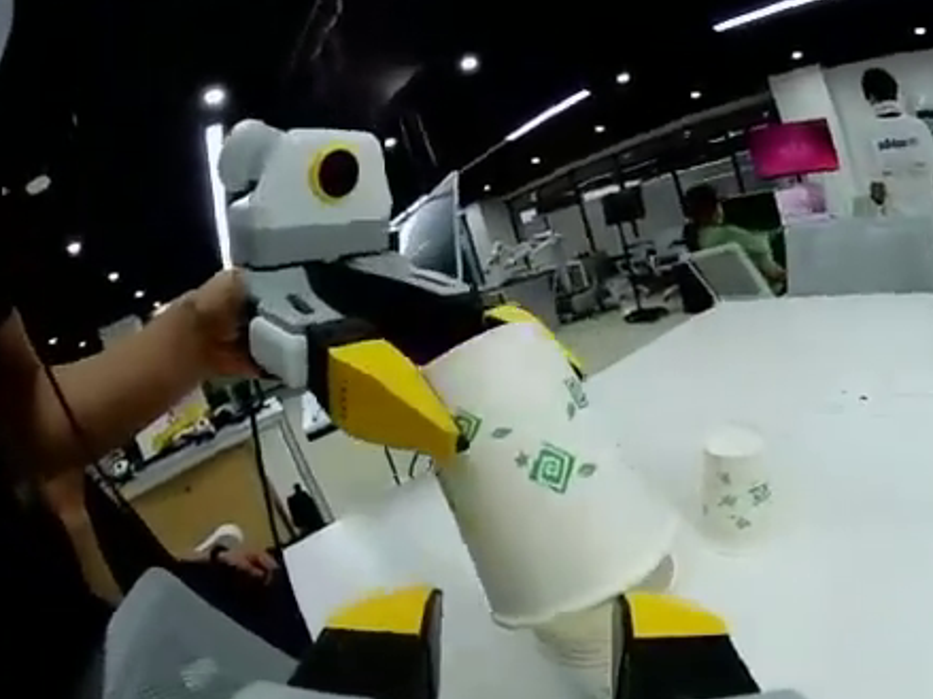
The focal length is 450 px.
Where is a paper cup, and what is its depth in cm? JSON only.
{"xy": [566, 530], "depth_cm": 12.5}
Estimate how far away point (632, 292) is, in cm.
470.5
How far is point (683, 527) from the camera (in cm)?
36.3
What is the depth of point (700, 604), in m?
0.271
